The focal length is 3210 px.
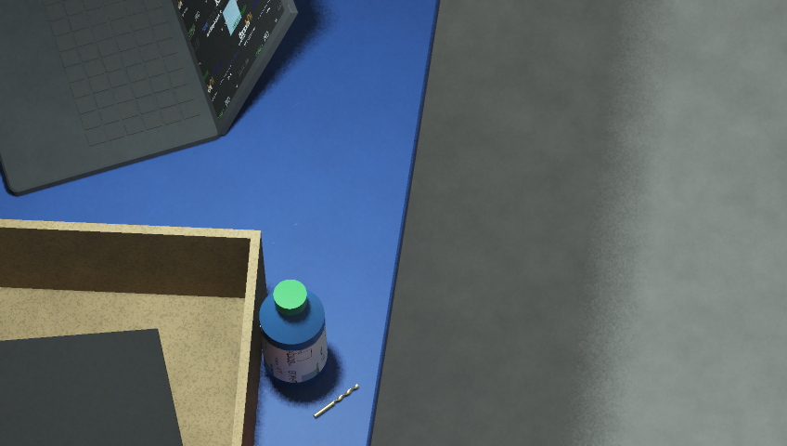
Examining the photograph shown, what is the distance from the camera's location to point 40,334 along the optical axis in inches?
118.93

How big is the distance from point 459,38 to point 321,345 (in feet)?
4.347

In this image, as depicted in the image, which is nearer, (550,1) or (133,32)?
(133,32)

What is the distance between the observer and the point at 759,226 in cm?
406.8

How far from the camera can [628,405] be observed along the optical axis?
12.947 feet

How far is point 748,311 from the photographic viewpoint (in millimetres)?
4008

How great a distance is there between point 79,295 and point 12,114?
0.210 m

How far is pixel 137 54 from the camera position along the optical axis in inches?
124.47

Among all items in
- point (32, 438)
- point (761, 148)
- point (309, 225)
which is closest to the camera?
point (32, 438)

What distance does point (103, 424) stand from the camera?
289.1cm

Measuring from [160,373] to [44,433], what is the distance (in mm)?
128

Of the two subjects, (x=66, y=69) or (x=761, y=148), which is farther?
(x=761, y=148)

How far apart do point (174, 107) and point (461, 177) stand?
3.366ft

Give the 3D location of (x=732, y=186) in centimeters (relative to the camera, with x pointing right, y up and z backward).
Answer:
(43.3, 4.7, -409.8)

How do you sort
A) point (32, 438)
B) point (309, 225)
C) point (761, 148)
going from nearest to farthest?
point (32, 438) < point (309, 225) < point (761, 148)

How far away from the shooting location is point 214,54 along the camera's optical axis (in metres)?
3.114

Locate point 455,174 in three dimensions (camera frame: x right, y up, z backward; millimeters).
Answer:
(79, 62, -4112)

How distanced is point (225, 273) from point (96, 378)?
0.166 m

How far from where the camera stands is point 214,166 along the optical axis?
3.112 metres

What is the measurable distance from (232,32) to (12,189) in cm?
26.0

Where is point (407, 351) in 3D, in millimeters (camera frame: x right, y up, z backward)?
(18, -160, -3987)

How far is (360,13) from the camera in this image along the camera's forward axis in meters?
3.197
